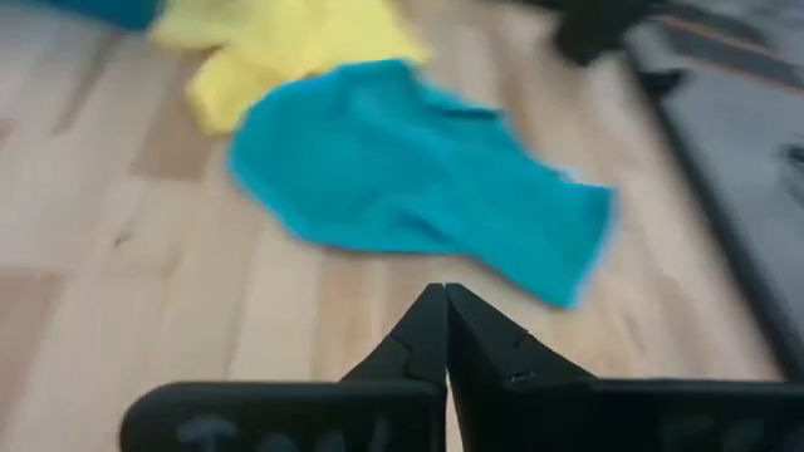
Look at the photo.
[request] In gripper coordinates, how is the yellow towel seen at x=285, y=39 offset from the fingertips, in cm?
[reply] left by 11.9, up by 8.8, forward by 31.2
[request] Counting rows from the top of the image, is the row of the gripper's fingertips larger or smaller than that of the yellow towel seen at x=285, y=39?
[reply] larger
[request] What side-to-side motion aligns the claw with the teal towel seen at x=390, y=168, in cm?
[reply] left by 2.2
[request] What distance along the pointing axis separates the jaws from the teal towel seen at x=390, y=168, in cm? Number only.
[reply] 22.7
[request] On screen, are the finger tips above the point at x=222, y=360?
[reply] yes
